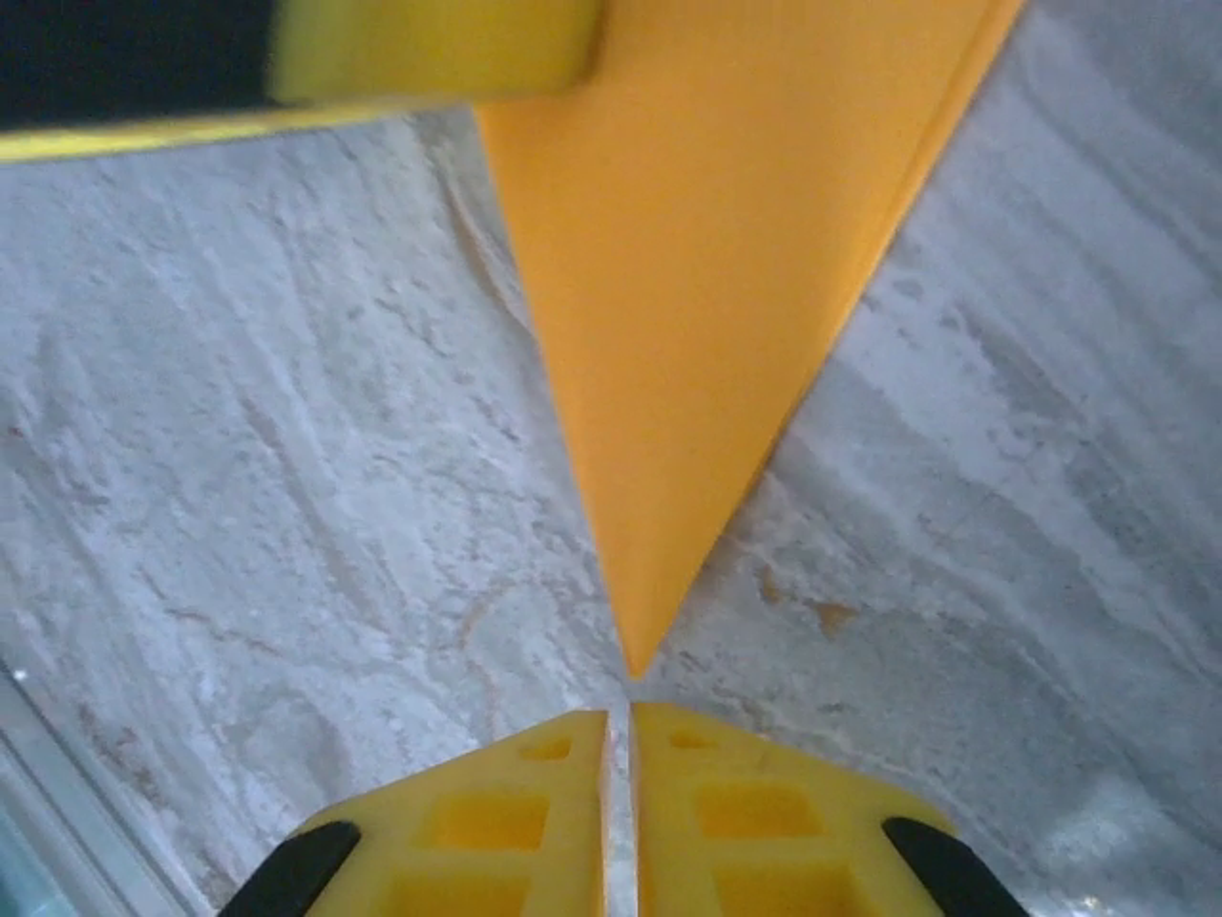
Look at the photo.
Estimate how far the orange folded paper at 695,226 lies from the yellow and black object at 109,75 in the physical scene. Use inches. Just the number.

2.1

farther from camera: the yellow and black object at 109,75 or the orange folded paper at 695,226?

orange folded paper

